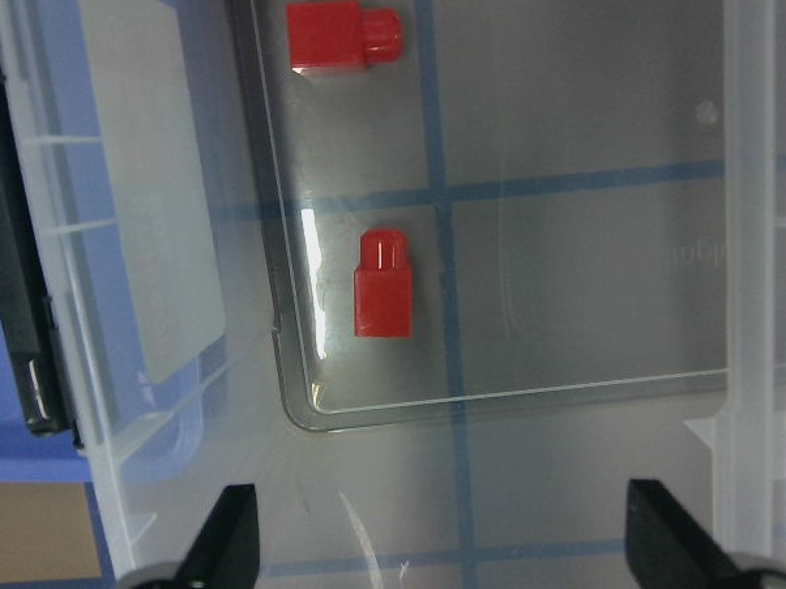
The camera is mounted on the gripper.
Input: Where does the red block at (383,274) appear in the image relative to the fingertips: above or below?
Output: In the image, the red block at (383,274) is above the fingertips.
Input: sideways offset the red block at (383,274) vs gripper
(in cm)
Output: About 2 centimeters left.
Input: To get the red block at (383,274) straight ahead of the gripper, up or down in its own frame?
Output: You'd move up.
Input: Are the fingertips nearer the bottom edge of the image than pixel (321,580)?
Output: No.
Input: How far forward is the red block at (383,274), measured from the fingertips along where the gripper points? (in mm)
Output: 167 millimeters in the pointing direction.
